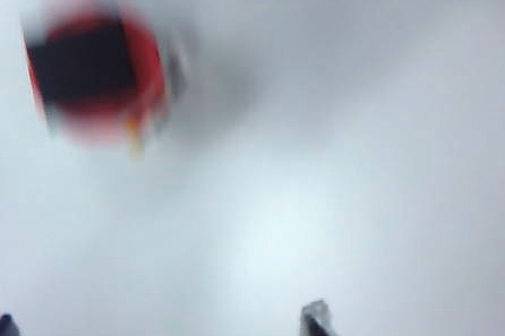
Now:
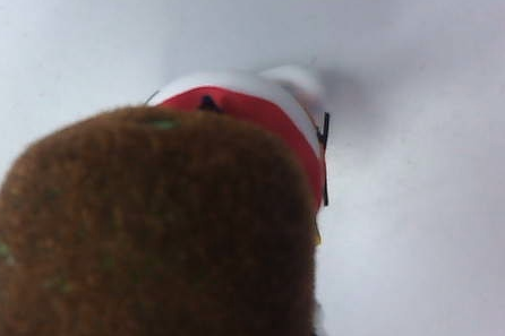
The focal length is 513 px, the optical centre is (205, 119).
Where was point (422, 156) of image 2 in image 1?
[273, 77]
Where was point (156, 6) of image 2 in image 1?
out of view
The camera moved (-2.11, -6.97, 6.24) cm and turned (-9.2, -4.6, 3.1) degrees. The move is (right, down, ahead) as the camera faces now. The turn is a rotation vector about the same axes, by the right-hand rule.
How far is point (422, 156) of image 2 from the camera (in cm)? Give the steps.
Same point in image 1: (273, 77)
Lens distortion: small
Corrected for the turn = (273, 77) rotated by (9.2, 4.6, -3.1) degrees = (313, -14)
Disparity in y = -14 - 156 = -170 px
Pixels from centre = -14 - 119 = -133 px
Depth = (focal length × move down - pixels from centre × move ahead) / disparity = (513 × (-6.97) - (-133) × 6.24) / (-170) = (-3575.61 - (-829.92)) / (-170) = -2745.69 / (-170) = 16.2 cm
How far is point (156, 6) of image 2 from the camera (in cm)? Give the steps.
Same point in image 1: out of view, so can't triangulate
Depth by eye ≈ 16.1 cm
